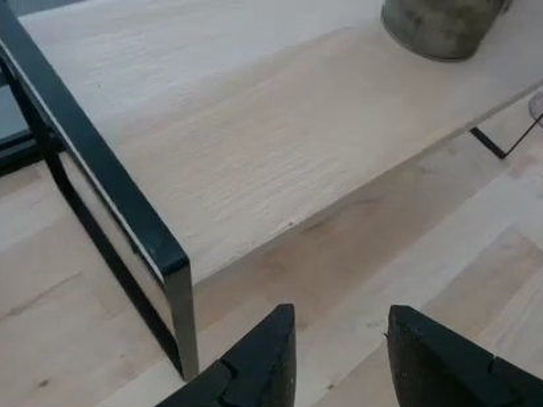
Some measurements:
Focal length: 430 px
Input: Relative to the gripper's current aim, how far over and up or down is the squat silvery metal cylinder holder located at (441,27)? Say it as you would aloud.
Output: Right three inches / up four inches
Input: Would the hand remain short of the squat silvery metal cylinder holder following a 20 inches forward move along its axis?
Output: No
